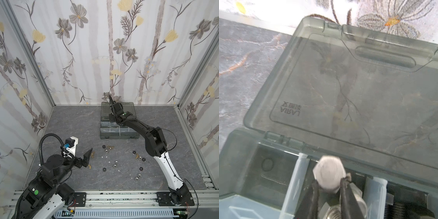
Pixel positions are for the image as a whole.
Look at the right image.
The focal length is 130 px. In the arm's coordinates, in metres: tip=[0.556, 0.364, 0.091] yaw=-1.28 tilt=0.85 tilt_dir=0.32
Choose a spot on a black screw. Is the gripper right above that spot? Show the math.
Black screw: at (397, 214)
Spot straight below the gripper: (329, 180)
Error right in the picture ≈ 0.068 m
Error up in the picture ≈ -0.029 m
Picture right, in the arm's axes = (cos(yaw), sin(yaw)) = (cos(-1.28), sin(-1.28)) = (0.287, -0.958)
Picture up, in the arm's axes = (-sin(yaw), cos(yaw)) = (0.958, 0.287)
Move = error right × picture right + error up × picture up = 0.068 × (0.287, -0.958) + (-0.029) × (0.958, 0.287) = (-0.008, -0.073) m
New position = tip + move = (0.556, 0.364) + (-0.008, -0.073) = (0.548, 0.291) m
Distance to move = √((-0.008)² + (-0.073)²) = 0.073 m
Lined up (within 0.02 m)? 0.073 ≥ 0.02, so no
